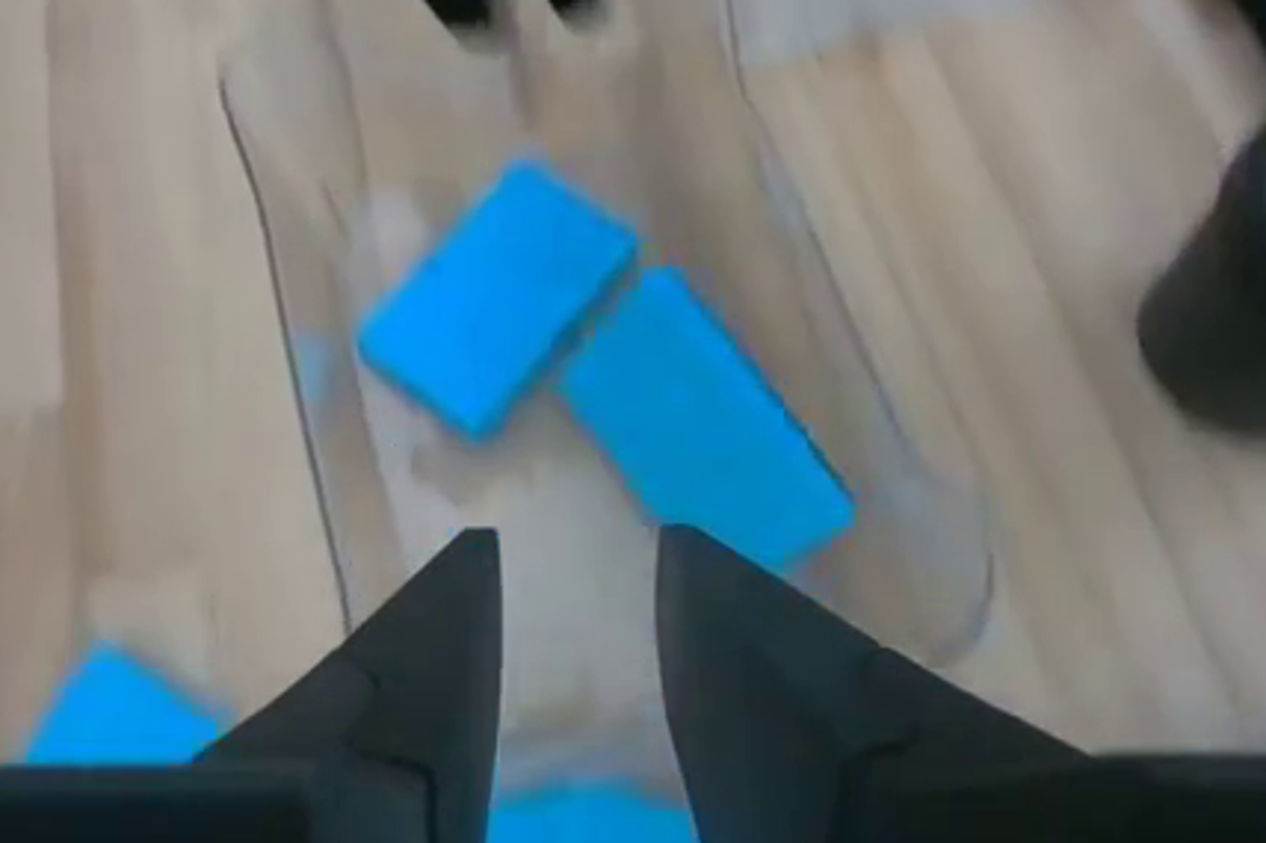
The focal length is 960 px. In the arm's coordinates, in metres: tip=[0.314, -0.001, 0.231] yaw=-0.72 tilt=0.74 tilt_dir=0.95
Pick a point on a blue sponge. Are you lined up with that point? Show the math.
Blue sponge: pixel (462, 335)
Where the gripper would land, going straight down: (584, 711)
Offset right in the picture ≈ -0.042 m
Offset up in the picture ≈ 0.135 m
Picture right, in the arm's axes = (cos(yaw), sin(yaw)) = (cos(-0.72), sin(-0.72)) = (0.752, -0.659)
Picture up, in the arm's axes = (-sin(yaw), cos(yaw)) = (0.659, 0.752)
Move = offset right × picture right + offset up × picture up = -0.042 × (0.752, -0.659) + 0.135 × (0.659, 0.752) = (0.057, 0.129) m
New position = tip + move = (0.314, -0.001) + (0.057, 0.129) = (0.371, 0.128) m
Distance to move = √(0.057² + 0.129²) = 0.141 m
Lined up (within 0.02 m)? 0.141 ≥ 0.02, so no
